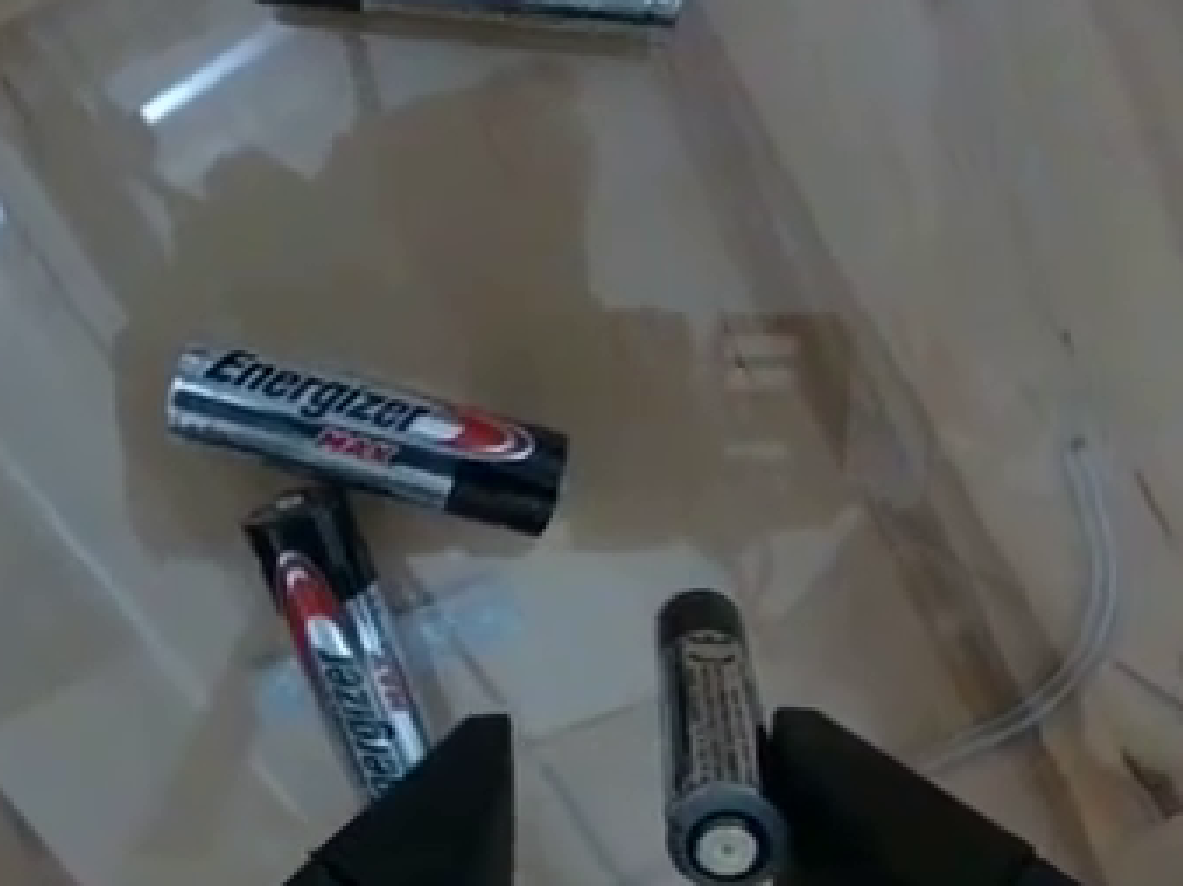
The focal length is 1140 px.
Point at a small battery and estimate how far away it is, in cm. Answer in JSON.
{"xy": [379, 439], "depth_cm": 13.8}
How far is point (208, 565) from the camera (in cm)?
15.6
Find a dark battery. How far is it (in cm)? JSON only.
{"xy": [309, 548], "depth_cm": 15.0}
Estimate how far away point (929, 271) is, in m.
0.149
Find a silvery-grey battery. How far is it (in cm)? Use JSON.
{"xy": [722, 817], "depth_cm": 8.9}
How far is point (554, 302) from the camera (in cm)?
14.8
